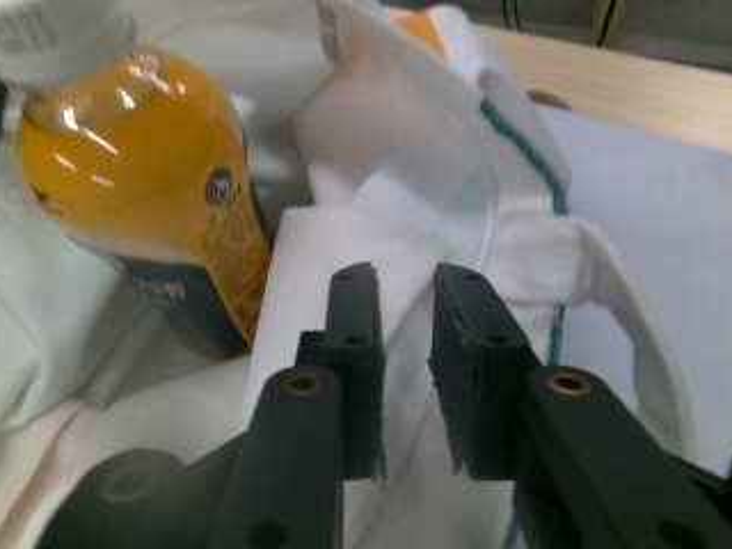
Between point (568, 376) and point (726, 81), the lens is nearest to point (568, 376).
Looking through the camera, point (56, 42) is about 102 millimetres away.
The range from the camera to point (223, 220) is 139 millimetres.
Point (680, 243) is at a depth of 236 millimetres.
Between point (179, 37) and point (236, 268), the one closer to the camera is point (236, 268).
